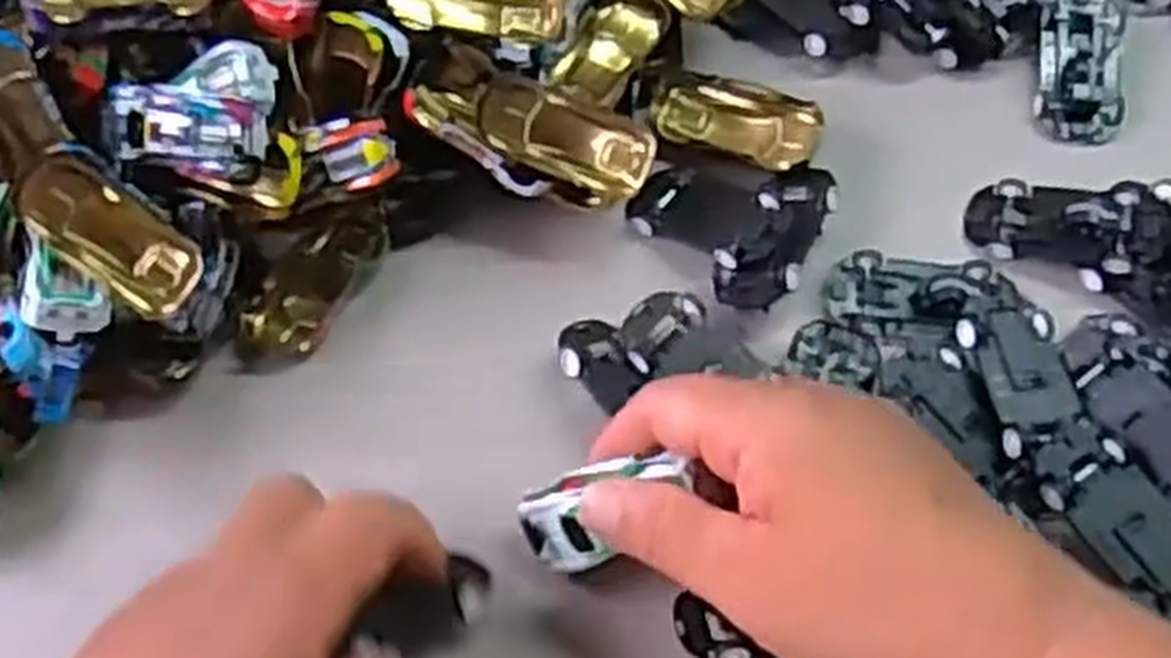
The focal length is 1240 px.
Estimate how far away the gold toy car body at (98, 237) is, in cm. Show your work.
Edges: (27, 172), (191, 297)
Real size ≈ 6.8 cm
Size in the image = √((191 − 27)² + (297 − 172)²) = 206 px
Depth = focal length × real size / size in the image = 1240 × 6.8 / 206 = 40.9 cm
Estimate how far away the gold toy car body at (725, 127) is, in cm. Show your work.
Edges: (651, 95), (821, 143)
Real size ≈ 6.7 cm
Size in the image = √((821 − 651)² + (143 − 95)²) = 177 px
Depth = focal length × real size / size in the image = 1240 × 6.7 / 177 = 46.9 cm
